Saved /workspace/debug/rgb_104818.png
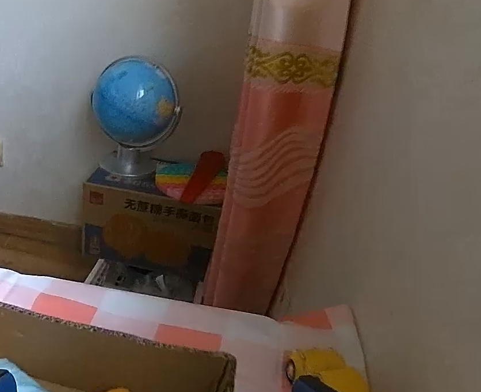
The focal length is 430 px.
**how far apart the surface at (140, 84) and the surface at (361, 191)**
58.1 cm

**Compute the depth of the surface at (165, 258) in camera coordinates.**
100.6 cm

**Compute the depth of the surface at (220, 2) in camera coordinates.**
99.6 cm

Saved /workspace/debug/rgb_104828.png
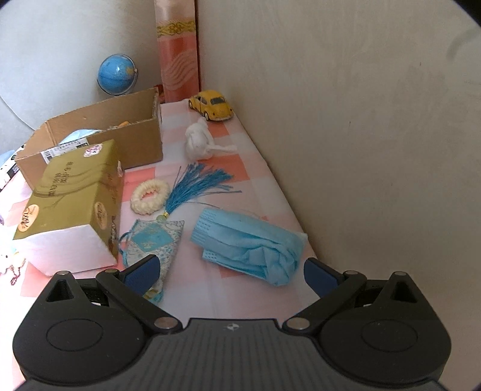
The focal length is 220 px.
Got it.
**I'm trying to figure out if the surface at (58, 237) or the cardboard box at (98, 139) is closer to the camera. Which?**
The surface at (58, 237)

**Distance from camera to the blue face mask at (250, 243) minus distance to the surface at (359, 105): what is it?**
4.6 cm

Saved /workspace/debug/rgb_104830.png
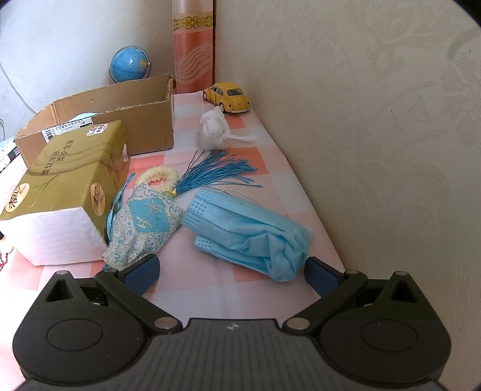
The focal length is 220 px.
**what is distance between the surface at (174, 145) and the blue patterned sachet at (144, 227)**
14.7 cm

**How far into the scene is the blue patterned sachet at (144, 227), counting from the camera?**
14.7 cm

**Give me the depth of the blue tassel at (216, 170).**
22.5 cm

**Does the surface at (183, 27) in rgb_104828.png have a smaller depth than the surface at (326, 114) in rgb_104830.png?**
No

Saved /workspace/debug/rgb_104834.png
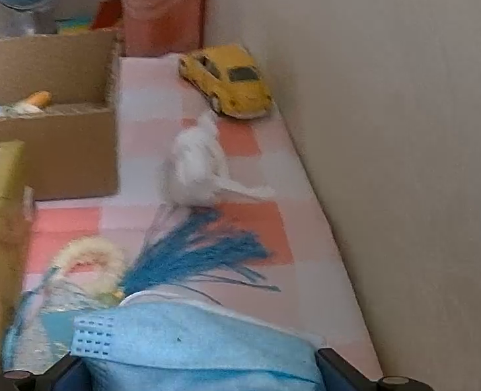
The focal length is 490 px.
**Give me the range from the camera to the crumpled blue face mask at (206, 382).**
11.2 cm

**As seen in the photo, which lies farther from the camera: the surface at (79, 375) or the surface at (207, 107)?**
The surface at (207, 107)

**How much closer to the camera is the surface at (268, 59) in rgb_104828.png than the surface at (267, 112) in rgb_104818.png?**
46.5 cm

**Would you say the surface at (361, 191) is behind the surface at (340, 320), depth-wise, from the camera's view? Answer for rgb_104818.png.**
Yes

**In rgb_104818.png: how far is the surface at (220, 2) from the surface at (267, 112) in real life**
47.7 cm

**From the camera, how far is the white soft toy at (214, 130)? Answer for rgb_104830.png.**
22.7 cm

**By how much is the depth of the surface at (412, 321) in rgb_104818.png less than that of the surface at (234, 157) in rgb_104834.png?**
5.2 cm

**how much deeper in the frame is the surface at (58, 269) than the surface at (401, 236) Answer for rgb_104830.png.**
3.2 cm

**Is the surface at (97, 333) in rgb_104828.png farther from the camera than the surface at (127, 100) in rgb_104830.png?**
No

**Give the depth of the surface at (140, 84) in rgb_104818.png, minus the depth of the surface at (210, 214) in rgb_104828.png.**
72.8 cm

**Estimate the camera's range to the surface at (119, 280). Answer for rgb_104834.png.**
24.1 cm

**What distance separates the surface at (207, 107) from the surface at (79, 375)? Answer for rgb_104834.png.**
32.9 cm

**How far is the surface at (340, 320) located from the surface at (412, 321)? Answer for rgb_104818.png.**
12.1 cm

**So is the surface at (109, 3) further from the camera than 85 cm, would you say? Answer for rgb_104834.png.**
Yes

